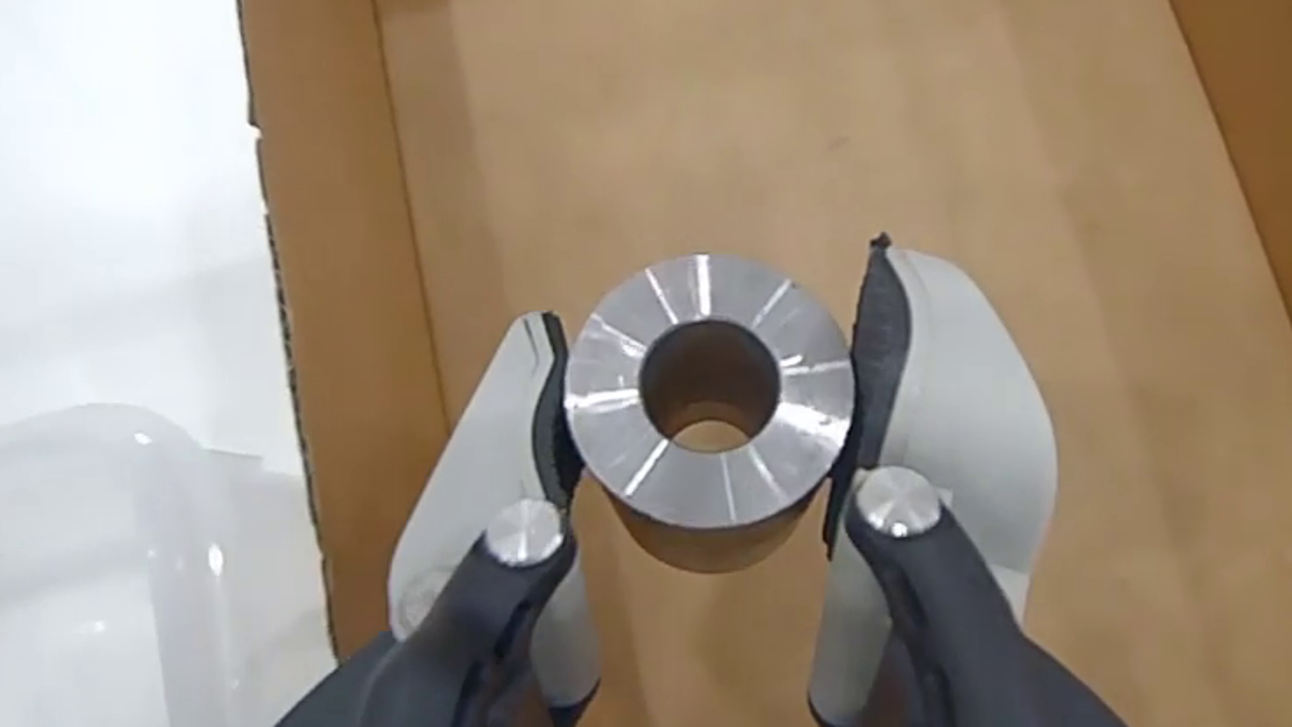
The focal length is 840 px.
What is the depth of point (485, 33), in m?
0.213
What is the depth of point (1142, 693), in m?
0.178
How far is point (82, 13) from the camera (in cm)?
22.5
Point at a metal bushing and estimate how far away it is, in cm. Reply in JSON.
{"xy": [611, 410], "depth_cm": 10.8}
